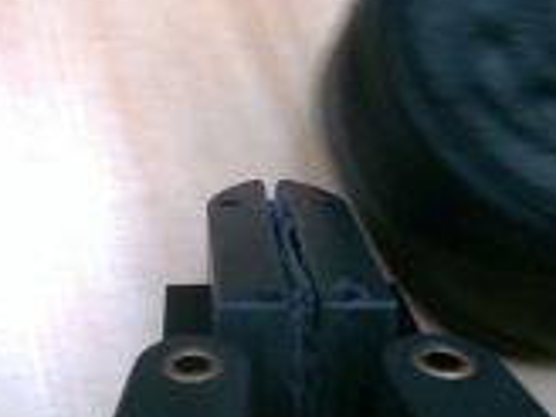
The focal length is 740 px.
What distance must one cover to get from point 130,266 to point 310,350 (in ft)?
0.162

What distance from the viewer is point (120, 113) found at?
0.129 meters

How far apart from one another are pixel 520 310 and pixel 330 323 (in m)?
0.040

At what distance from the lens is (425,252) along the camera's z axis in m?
0.098

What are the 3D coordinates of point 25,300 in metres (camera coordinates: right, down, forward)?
(-0.041, 0.015, 0.115)

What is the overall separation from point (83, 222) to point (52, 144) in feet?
0.053

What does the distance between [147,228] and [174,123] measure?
2.0 centimetres

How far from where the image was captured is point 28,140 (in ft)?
0.414

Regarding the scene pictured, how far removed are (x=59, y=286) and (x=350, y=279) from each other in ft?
0.188

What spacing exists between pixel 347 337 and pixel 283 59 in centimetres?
7.1

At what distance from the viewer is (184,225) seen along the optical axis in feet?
0.397

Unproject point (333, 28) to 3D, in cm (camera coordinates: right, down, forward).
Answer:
(1.0, -3.3, 13.6)

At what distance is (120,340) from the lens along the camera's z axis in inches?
4.46

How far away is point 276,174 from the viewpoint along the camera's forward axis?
0.124 meters

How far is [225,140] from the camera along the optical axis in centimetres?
12.7

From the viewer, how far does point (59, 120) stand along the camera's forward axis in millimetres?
128

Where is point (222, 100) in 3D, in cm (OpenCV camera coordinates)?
(-1.0, -1.9, 13.0)

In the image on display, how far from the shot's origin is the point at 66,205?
0.122 metres
